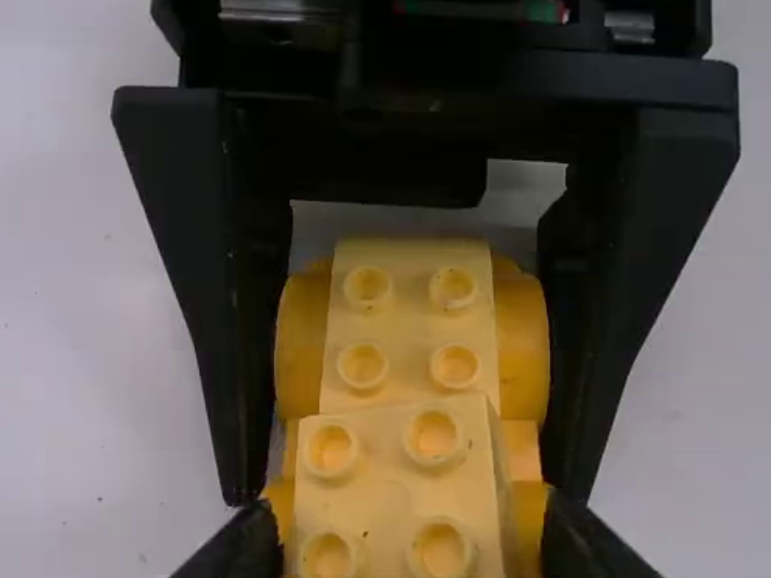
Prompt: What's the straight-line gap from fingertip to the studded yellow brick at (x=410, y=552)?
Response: 1.3 centimetres.

